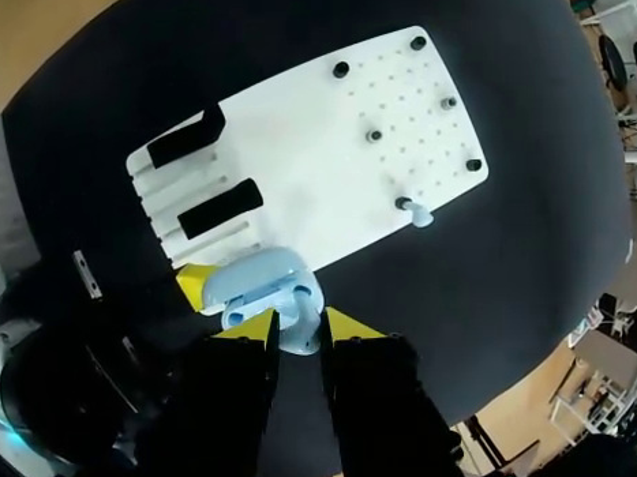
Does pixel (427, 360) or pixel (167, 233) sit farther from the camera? pixel (427, 360)
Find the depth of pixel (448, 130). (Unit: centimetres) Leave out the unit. 22.8
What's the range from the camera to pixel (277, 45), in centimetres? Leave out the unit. 20.2
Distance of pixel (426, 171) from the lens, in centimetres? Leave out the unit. 23.3
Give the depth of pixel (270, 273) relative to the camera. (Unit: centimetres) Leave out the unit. 11.5
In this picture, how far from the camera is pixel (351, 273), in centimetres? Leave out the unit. 25.2
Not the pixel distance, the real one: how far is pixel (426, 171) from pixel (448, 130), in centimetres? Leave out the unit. 4.5
